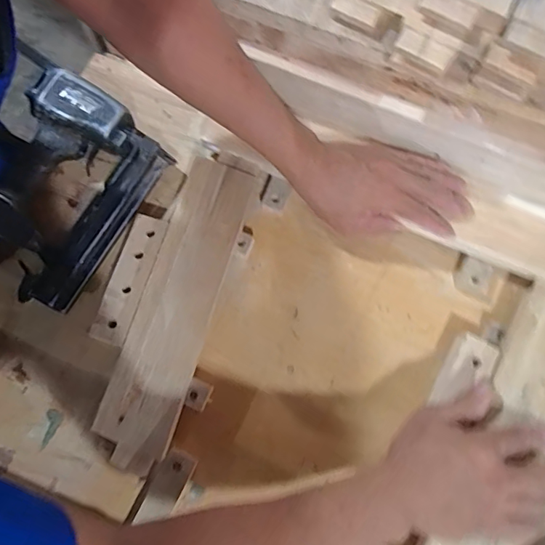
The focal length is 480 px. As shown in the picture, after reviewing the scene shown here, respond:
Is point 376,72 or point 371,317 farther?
point 371,317

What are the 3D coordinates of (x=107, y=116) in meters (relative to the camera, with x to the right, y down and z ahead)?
(-0.181, -0.171, 0.530)

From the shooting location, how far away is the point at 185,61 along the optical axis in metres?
0.404

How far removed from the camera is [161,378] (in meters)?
0.466

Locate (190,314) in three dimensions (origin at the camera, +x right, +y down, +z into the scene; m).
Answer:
(-0.083, 0.042, 0.484)

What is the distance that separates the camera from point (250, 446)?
0.489m

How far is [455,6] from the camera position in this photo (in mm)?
391

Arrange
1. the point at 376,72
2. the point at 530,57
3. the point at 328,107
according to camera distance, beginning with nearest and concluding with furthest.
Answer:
the point at 530,57
the point at 376,72
the point at 328,107

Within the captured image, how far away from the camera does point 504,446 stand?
1.412 ft

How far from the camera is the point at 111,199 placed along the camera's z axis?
0.521 metres

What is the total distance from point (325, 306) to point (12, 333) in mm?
338

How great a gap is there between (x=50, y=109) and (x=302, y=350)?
1.244 ft

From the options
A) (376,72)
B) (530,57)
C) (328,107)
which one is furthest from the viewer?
(328,107)

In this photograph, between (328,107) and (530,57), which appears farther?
(328,107)

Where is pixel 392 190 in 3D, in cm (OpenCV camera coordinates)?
(12.0, -8.1, 47.4)

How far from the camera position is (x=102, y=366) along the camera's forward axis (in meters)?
0.507

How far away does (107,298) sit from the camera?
1.644 ft

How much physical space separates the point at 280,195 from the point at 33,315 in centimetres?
30.2

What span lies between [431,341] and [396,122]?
23.8 cm

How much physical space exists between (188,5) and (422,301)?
0.372 metres

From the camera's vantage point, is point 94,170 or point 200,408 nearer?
point 200,408

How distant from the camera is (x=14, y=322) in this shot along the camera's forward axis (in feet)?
1.718

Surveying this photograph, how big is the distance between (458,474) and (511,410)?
0.346ft
